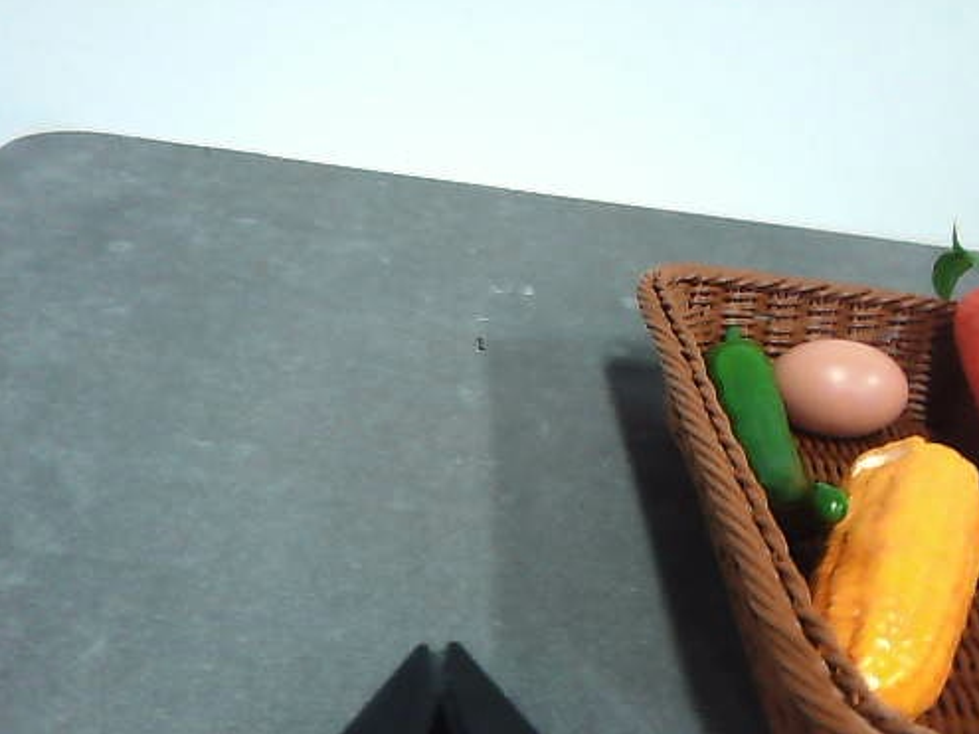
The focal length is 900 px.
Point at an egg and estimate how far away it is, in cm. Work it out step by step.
Position in the image: (841, 386)
Endpoints: (841, 339), (841, 436)
Size in the image = 436 - 339 = 97 px
Actual size: about 4.6 cm
Depth = focal length * actual size / size in the image = 900 * 4.6 / 97 = 42.7 cm
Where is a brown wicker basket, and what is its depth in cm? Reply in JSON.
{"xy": [742, 550], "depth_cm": 25.8}
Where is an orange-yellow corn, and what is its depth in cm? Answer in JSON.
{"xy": [904, 572], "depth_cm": 26.7}
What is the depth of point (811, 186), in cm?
74.3
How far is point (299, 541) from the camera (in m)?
0.340
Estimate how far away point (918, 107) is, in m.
0.705
